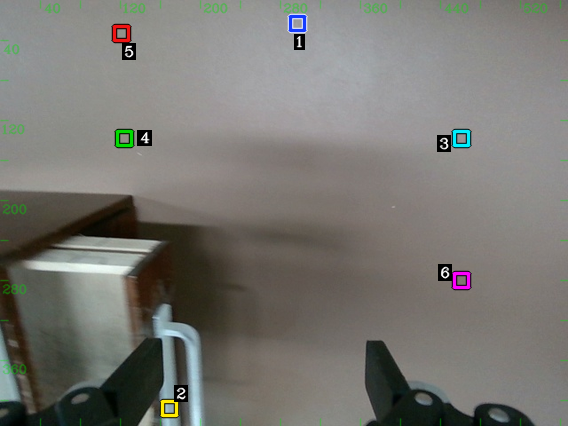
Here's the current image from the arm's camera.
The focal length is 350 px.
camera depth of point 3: 40.0 cm.
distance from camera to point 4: 43.7 cm.
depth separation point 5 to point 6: 6.6 cm.
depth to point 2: 35.4 cm.
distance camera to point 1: 37.5 cm.
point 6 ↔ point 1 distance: 38.1 cm.
